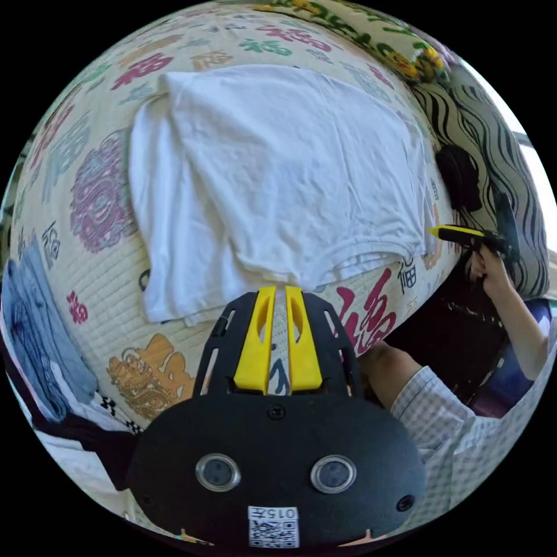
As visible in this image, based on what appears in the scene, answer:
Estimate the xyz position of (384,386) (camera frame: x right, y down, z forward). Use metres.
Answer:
(0.266, 0.264, 0.324)

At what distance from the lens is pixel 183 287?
17.4cm

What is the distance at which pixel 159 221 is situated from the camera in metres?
0.144

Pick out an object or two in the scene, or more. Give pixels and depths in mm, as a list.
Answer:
- white t-shirt (278, 174): 175 mm

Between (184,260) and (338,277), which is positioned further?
(338,277)

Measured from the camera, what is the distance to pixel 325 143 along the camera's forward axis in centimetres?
18.7

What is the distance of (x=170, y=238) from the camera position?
0.509 feet

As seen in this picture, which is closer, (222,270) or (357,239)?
(222,270)

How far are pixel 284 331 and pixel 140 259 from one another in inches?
8.56

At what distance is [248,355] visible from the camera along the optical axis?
0.072 m

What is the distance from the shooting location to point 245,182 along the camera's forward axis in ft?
0.538

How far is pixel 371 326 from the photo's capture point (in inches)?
12.05

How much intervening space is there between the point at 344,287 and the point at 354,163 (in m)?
0.211

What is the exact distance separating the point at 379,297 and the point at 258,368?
309 millimetres

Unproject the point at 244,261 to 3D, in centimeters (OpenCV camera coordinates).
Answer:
(-4.4, -2.6, 18.6)

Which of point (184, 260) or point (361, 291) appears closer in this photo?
point (184, 260)

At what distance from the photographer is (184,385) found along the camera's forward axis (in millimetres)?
202

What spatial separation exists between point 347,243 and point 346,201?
66mm
